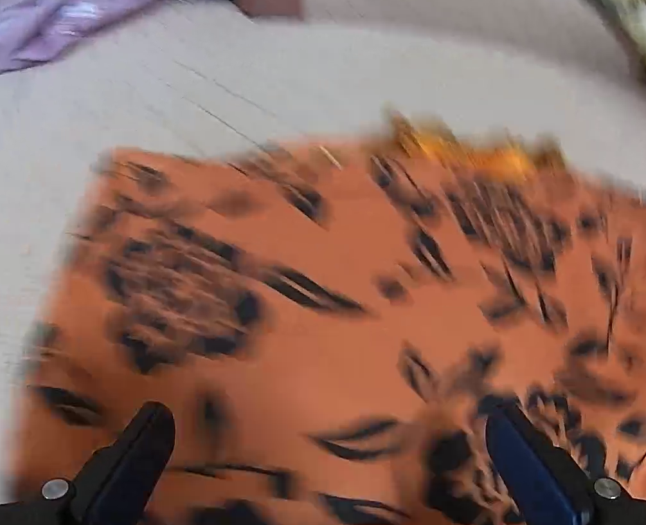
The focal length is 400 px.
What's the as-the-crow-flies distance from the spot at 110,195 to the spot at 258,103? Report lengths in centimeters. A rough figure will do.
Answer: About 16 centimeters
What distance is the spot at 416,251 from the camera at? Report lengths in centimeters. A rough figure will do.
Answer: About 18 centimeters
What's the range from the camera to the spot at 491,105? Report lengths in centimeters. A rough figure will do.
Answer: About 34 centimeters
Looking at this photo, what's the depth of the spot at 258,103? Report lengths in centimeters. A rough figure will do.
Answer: About 31 centimeters
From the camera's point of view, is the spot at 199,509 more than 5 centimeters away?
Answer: Yes
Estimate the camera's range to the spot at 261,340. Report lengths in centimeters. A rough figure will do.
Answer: About 15 centimeters
